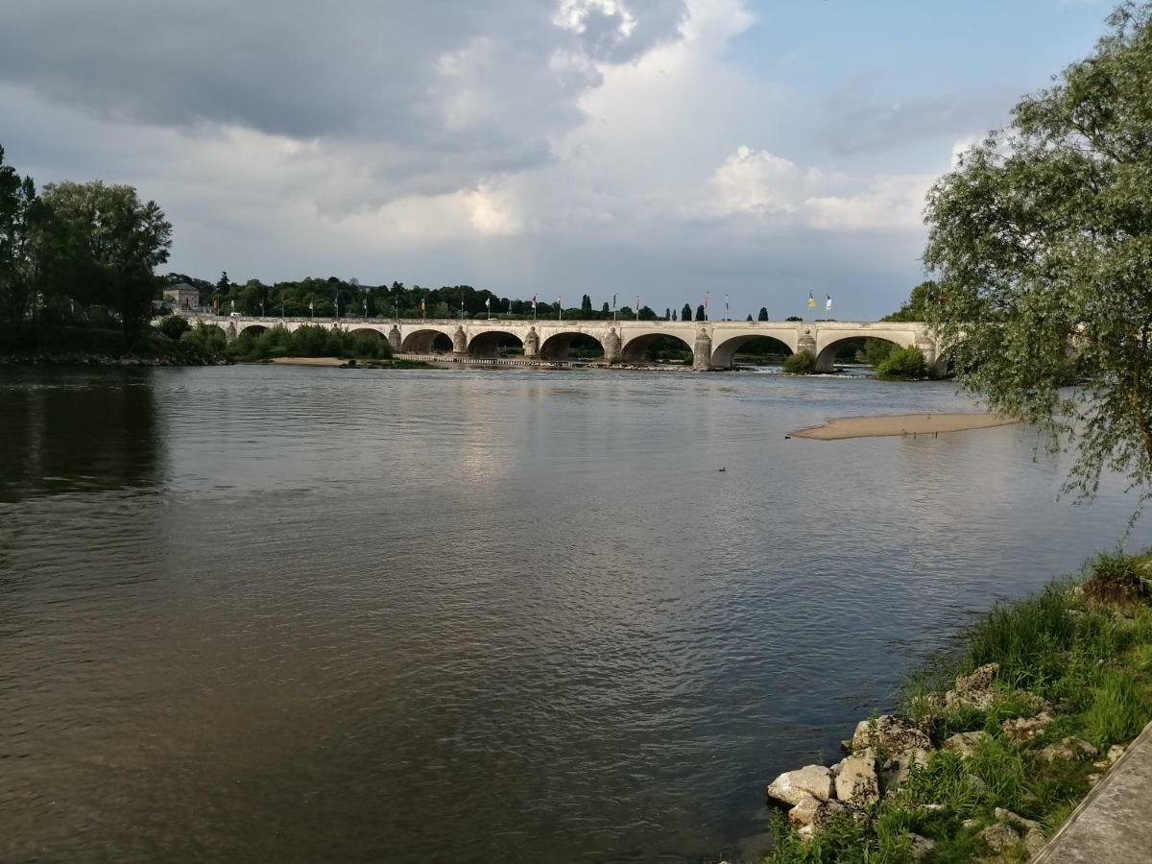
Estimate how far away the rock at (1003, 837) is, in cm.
718.8
